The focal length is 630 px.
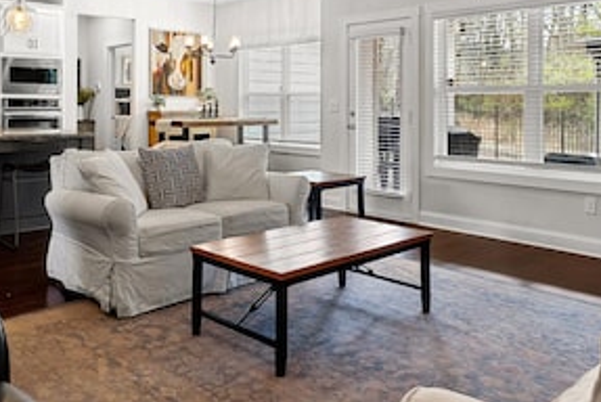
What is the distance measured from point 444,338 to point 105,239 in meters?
1.78

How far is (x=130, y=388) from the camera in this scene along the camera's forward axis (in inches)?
99.3

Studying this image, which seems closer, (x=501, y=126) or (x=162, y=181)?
(x=162, y=181)

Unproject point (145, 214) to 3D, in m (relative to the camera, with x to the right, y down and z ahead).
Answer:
(-0.93, 0.07, 3.72)

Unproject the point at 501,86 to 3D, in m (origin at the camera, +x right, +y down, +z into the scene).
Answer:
(1.67, -0.98, 5.33)

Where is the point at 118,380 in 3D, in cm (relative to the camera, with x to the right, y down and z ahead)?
(-74, 71, 259)

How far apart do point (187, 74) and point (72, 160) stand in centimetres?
519

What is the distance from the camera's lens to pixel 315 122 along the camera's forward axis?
8.12 metres

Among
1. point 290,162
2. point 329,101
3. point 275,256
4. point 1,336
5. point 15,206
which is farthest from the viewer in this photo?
point 290,162

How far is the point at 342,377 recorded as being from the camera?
2.70 meters

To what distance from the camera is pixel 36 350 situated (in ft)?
9.32

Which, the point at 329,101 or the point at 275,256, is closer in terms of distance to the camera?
the point at 275,256

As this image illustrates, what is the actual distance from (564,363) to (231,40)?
22.0 feet

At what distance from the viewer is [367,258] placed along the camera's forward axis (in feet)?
10.1

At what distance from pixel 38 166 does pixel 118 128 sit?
347 centimetres

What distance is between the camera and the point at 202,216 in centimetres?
371

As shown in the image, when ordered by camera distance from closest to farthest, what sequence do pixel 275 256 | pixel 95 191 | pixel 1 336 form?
pixel 1 336
pixel 275 256
pixel 95 191

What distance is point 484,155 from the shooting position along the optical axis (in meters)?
5.57

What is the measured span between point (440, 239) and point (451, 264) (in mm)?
819

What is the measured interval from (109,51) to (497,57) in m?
5.76

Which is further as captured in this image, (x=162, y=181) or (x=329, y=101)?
(x=329, y=101)

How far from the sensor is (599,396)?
1.04 metres

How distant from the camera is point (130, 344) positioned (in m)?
2.95
